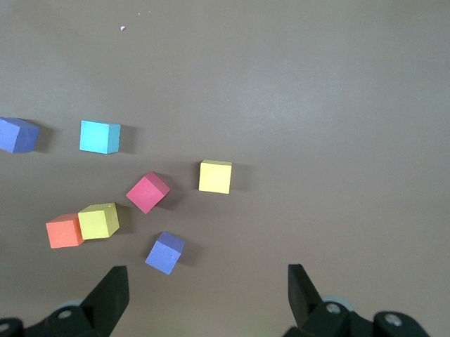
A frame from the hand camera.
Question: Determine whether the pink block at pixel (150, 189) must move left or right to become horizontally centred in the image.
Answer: right

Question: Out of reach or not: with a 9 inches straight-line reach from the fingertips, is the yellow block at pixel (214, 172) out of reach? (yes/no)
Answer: yes

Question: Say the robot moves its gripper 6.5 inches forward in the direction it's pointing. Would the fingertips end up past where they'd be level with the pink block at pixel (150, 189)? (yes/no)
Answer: no

